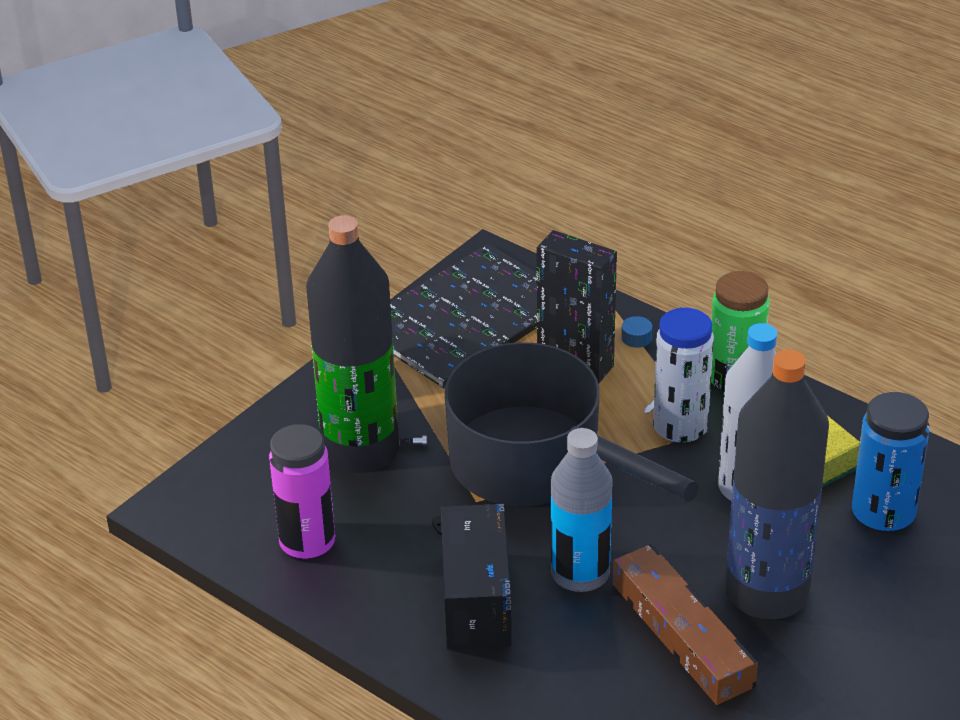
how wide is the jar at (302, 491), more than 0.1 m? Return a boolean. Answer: False
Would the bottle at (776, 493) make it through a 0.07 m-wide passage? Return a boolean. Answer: False
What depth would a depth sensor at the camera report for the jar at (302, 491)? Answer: 2.14 m.
